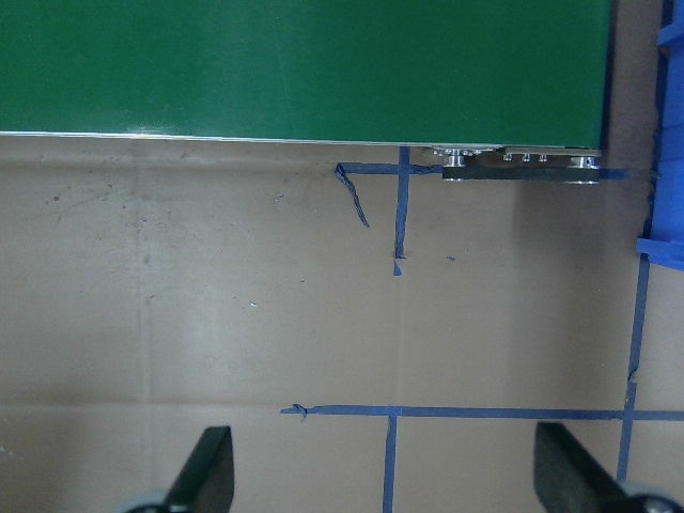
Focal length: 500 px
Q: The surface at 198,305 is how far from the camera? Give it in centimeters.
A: 48.5 centimeters
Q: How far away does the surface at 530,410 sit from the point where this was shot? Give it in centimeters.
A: 49.9 centimeters
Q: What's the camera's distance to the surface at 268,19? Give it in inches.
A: 15.2 inches
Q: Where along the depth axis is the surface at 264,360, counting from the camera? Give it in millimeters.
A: 492 millimeters
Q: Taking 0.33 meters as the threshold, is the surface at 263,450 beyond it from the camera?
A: Yes
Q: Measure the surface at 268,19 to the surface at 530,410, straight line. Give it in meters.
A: 0.434 meters
